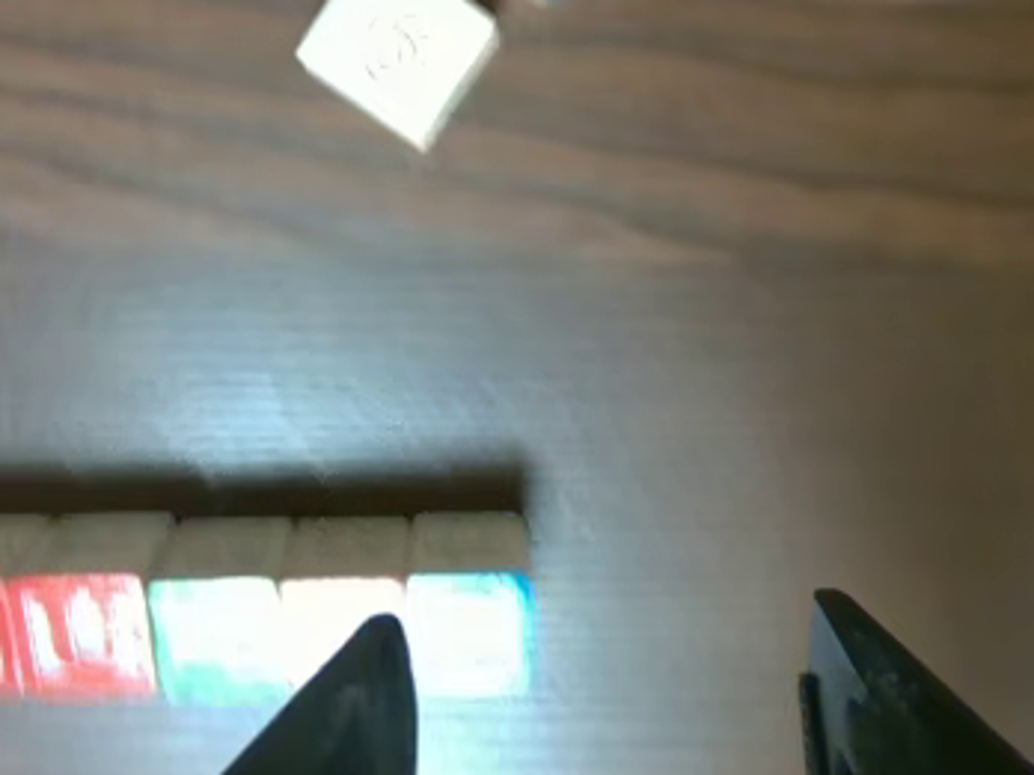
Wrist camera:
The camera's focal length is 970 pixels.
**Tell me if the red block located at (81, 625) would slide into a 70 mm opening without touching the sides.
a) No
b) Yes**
b

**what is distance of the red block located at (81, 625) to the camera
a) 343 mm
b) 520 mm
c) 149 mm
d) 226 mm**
d

